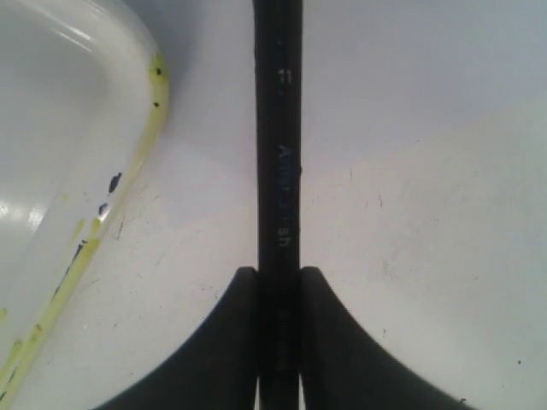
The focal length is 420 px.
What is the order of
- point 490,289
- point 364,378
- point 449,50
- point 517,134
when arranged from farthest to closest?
point 490,289, point 517,134, point 449,50, point 364,378

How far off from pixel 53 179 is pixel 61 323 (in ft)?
0.199

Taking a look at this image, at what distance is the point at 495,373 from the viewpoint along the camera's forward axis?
0.787ft

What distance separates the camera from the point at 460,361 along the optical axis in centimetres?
22.9

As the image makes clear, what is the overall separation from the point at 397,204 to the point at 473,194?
37 mm

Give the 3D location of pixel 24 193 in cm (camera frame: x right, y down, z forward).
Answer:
(-8.4, 0.3, 14.4)

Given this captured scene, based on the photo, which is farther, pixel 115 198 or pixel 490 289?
pixel 490 289

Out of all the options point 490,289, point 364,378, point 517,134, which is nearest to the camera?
point 364,378

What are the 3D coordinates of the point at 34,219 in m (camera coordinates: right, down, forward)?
(-0.082, 0.012, 0.147)

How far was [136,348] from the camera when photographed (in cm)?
17.8

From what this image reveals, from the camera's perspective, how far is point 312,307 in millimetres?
93

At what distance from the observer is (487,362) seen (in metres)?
0.235

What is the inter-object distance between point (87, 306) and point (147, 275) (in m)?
0.026

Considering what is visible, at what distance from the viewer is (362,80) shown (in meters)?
0.162

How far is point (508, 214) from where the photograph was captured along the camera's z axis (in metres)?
0.203

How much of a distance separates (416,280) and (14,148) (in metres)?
0.176

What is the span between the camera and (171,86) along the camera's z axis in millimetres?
146

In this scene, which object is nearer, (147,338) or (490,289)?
(147,338)

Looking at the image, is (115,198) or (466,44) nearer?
(115,198)

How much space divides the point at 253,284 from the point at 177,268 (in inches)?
2.92

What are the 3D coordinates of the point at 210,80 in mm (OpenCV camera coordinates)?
(-22, -37, 148)

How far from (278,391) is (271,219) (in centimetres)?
4.3

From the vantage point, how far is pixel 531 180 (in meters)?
0.199
